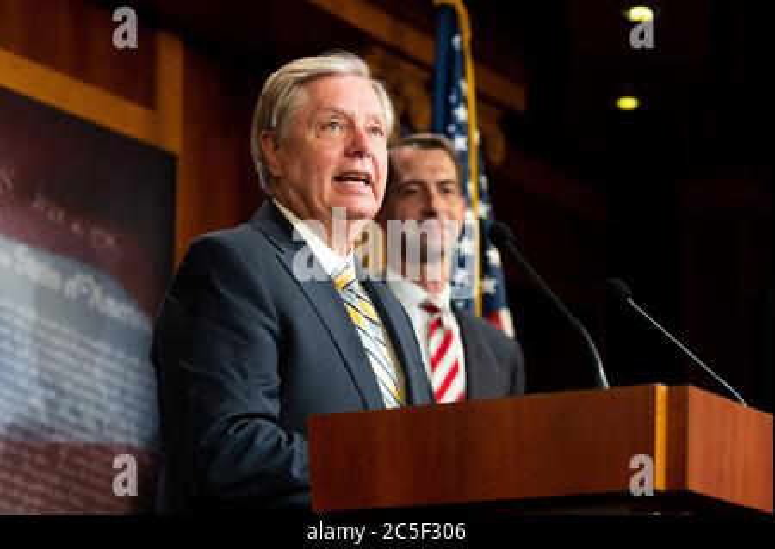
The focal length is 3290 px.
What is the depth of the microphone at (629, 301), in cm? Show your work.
Edges: (607, 279), (747, 405)
Real size parallel to the image plane ≈ 33.7 cm
Apparent size = sqrt((747 - 607)^2 + (405 - 279)^2) = 188 px
Depth = focal length * real size / apparent size = 3290 * 33.7 / 188 = 589.8 cm
